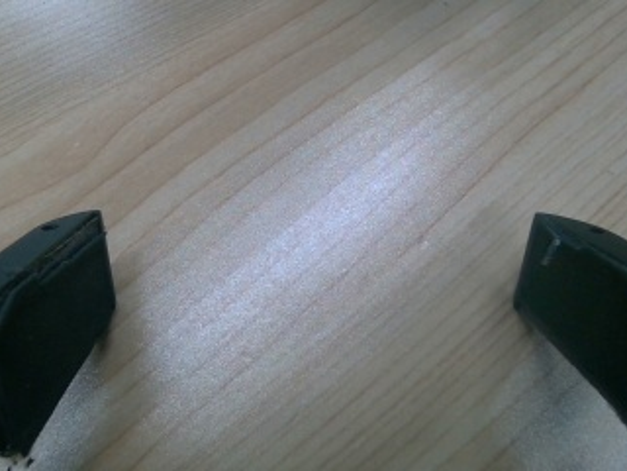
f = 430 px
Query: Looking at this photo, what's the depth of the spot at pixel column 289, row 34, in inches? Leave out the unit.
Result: 5.2
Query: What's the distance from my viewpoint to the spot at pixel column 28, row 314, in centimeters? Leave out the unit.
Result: 6.0
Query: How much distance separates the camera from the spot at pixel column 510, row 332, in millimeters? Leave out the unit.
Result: 100
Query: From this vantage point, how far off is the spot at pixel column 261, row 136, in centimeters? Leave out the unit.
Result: 11.6
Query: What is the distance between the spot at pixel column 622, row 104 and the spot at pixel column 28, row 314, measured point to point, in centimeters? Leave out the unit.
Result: 15.8
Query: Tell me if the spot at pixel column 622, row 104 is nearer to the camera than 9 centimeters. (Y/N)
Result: N
